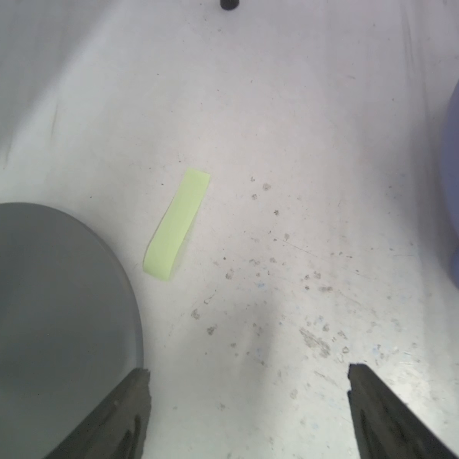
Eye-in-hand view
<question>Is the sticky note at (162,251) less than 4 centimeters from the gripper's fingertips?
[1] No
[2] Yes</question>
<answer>[1]</answer>
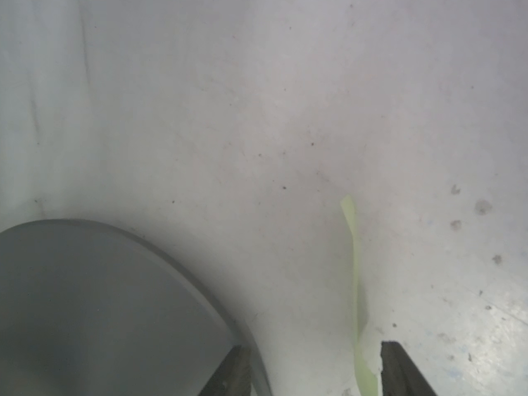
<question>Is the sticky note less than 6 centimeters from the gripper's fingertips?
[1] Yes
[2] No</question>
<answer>[1]</answer>
